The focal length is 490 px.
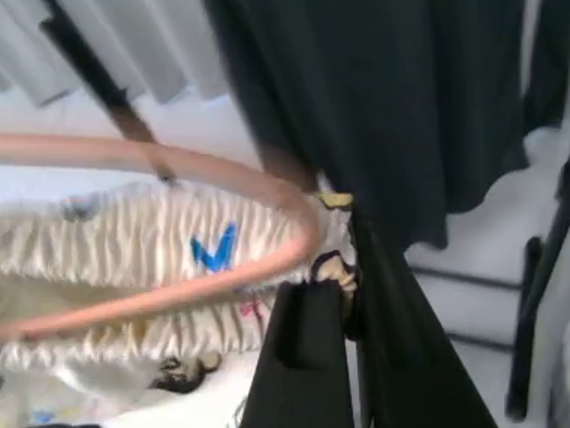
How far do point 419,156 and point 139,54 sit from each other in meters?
1.263

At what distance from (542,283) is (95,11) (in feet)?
4.669

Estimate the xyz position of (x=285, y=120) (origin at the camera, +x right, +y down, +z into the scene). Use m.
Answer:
(-0.001, -0.098, 0.508)

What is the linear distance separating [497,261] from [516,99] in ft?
1.736

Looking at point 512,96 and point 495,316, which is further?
point 495,316

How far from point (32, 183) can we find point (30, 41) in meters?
0.501

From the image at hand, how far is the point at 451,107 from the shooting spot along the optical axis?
60.3 centimetres

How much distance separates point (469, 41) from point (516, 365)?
707mm

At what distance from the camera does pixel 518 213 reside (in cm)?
115.5

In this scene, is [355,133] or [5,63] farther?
[5,63]

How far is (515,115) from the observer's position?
70.3 centimetres

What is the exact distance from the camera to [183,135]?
5.429 feet

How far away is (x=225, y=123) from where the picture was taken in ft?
5.333

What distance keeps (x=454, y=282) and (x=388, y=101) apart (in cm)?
69.2

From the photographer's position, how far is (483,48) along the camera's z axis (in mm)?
564

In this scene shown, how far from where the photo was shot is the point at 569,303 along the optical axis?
1008 mm

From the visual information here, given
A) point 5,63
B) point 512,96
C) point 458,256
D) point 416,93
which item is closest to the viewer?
point 416,93

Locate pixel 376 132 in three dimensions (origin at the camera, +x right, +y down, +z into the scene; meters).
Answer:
(0.106, -0.095, 0.561)

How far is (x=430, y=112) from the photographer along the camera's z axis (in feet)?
1.876

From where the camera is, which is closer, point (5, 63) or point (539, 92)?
point (539, 92)

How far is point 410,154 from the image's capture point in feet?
2.001

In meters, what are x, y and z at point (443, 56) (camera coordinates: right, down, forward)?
(0.176, -0.176, 0.537)

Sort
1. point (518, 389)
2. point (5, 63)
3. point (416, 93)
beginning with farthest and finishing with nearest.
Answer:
point (5, 63)
point (518, 389)
point (416, 93)
